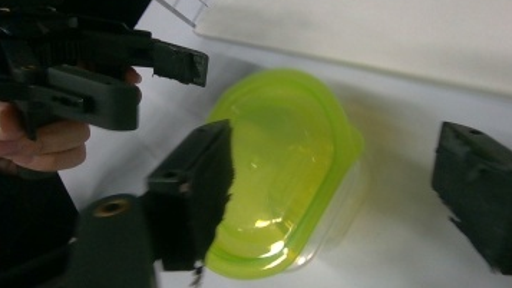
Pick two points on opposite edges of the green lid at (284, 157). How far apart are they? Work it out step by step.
Real size ≈ 9.5 cm
Edge pixels: (281, 269), (287, 70)
Size in the image = sqrt((287 - 281)^2 + (269 - 70)^2) = 199 px
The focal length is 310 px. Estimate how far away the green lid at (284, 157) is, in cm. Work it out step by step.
Depth = focal length * real size / size in the image = 310 * 9.5 / 199 = 14.8 cm
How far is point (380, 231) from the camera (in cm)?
16.6
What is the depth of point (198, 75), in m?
0.22
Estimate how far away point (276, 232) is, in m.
0.13
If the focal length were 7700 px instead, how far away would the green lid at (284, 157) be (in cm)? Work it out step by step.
Depth = focal length * real size / size in the image = 7700 * 9.5 / 199 = 367.6 cm
